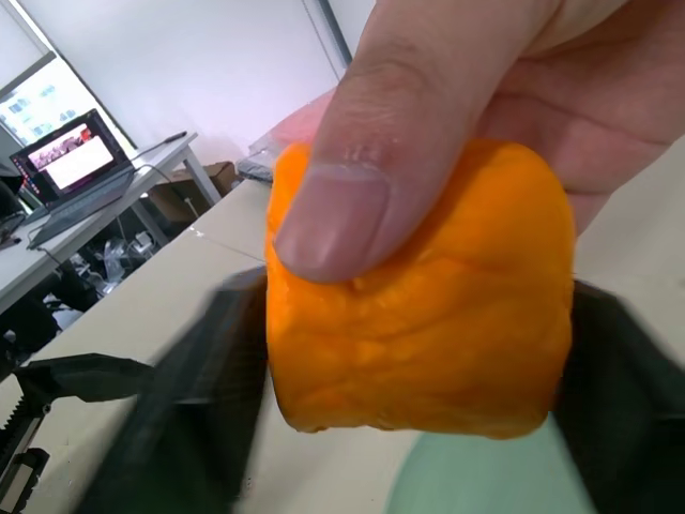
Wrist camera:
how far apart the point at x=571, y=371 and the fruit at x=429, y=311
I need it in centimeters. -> Looks like 2.6 cm.
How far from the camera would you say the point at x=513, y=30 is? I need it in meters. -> 0.070 m or so.
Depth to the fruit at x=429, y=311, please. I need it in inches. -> I'd estimate 2.6 in.
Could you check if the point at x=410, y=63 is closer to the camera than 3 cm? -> No
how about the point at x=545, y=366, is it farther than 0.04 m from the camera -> Yes
